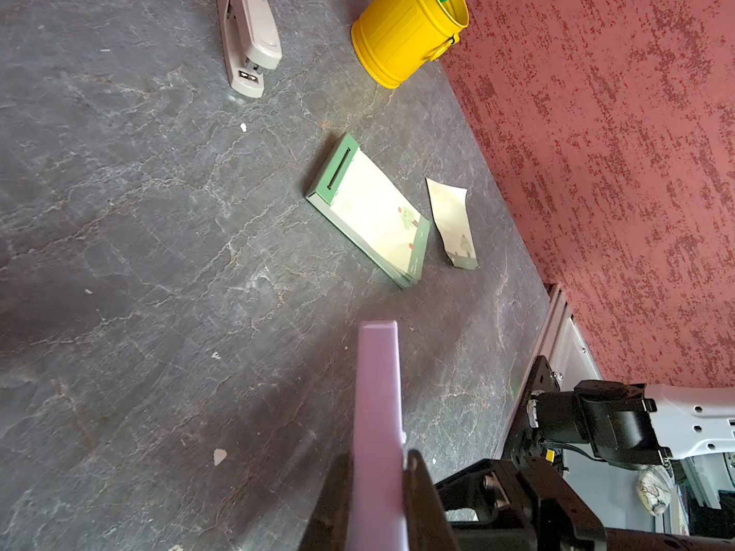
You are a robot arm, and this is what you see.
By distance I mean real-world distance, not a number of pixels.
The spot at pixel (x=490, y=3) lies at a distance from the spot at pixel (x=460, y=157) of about 10.3 inches.
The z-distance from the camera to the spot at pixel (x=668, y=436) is 14.0 inches.
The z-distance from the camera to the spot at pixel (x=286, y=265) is 11.7 inches.
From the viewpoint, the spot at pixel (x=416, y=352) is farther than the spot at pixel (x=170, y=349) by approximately 6.1 inches.
